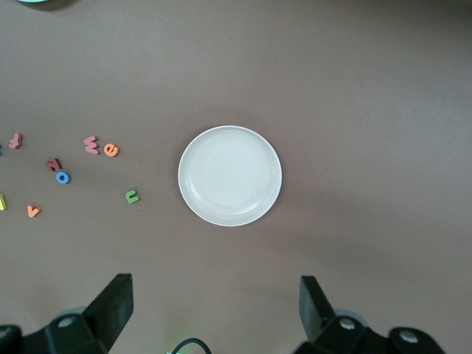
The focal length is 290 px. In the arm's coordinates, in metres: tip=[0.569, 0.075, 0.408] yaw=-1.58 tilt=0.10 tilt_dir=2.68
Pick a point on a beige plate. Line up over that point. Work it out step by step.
Beige plate: at (228, 175)
Spot straight below the gripper: (239, 166)
Error right in the picture ≈ -0.021 m
Error up in the picture ≈ -0.019 m
Picture right, in the arm's axes = (cos(yaw), sin(yaw)) = (cos(-1.58), sin(-1.58)) = (-0.009, -1.000)
Picture up, in the arm's axes = (-sin(yaw), cos(yaw)) = (1.000, -0.009)
Move = error right · picture right + error up · picture up = -0.021 · (-0.009, -1.000) + (-0.019) · (1.000, -0.009) = (-0.019, 0.021) m
Target = tip + move = (0.569, 0.075) + (-0.019, 0.021) = (0.550, 0.096) m
Length of the move = √((-0.019)² + 0.021²) = 0.028 m
Lined up before the move (within 0.02 m)? 0.028 ≥ 0.02, so no
